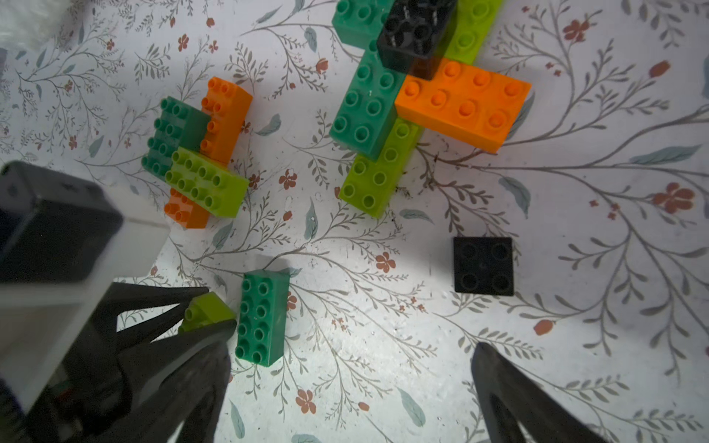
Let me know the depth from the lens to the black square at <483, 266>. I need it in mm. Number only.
146
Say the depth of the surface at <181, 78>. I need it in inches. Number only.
10.4
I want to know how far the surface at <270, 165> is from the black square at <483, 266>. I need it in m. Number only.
0.183
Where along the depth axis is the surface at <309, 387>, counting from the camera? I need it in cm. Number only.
19.9
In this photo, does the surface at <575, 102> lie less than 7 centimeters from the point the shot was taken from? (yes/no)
No.
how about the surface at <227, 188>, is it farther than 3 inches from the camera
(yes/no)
Yes.
